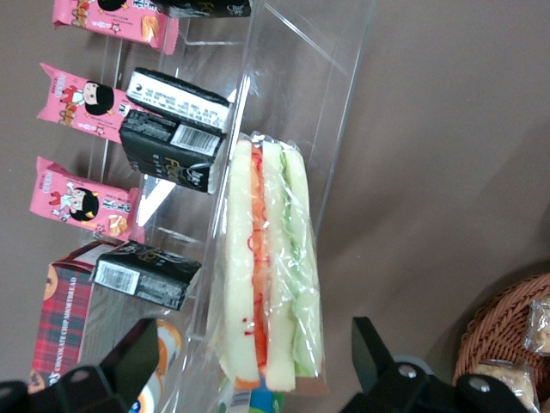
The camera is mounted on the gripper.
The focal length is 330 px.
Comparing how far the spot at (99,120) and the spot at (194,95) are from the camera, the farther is the spot at (99,120).
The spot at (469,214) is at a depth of 0.38 m.
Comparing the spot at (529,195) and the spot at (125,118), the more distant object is the spot at (529,195).
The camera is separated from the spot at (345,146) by 0.38 m.
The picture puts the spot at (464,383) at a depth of 0.09 m.
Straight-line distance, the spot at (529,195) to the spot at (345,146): 0.22 m.
